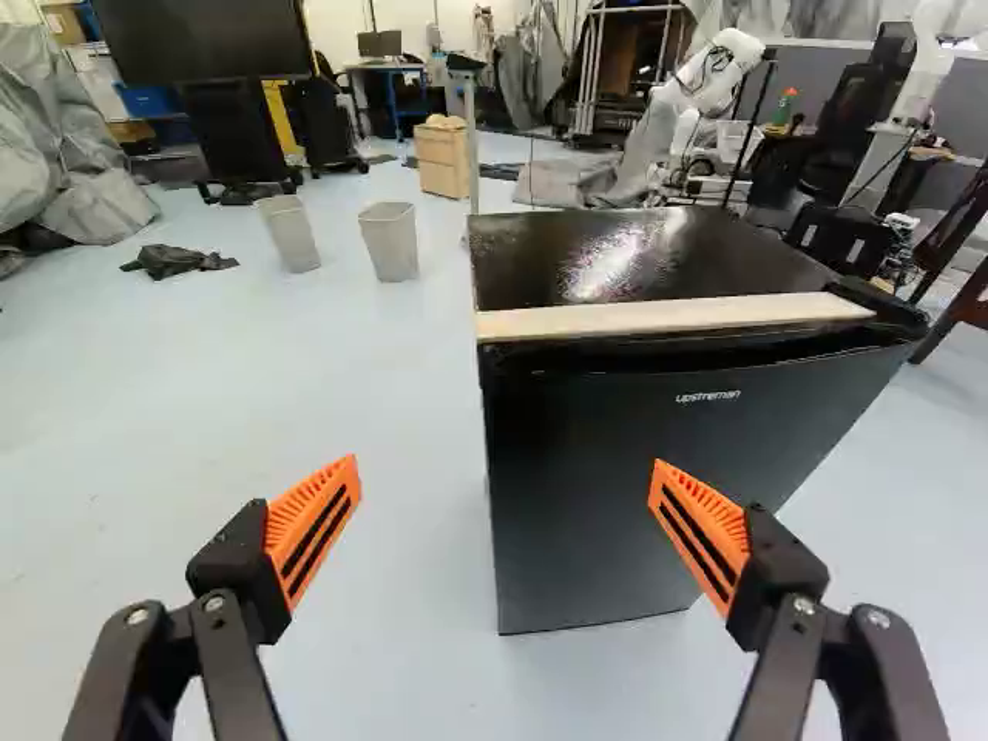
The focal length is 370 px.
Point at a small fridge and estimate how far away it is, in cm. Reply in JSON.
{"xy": [738, 394], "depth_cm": 39.6}
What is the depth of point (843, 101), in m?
1.84
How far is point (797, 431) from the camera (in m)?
0.46
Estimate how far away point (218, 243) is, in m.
2.79
